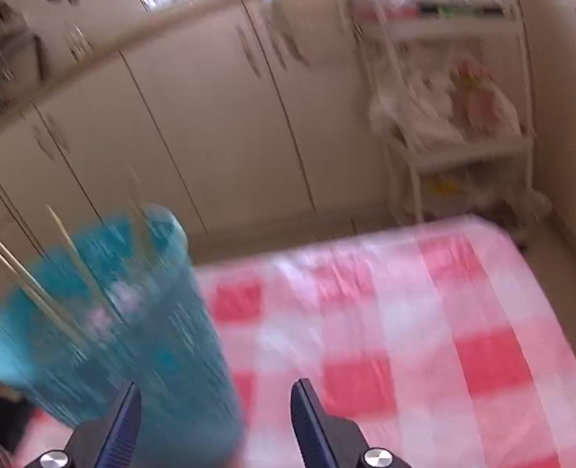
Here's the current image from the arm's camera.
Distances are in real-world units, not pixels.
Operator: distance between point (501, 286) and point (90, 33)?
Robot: 170.2 centimeters
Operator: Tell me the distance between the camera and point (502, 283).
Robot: 29.1 centimeters
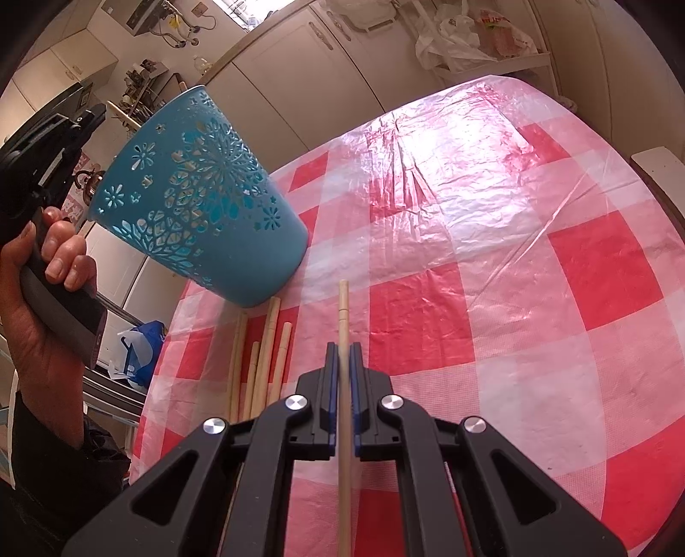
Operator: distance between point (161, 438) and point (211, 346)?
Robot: 12.5 centimeters
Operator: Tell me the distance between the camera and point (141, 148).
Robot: 9.9 centimeters
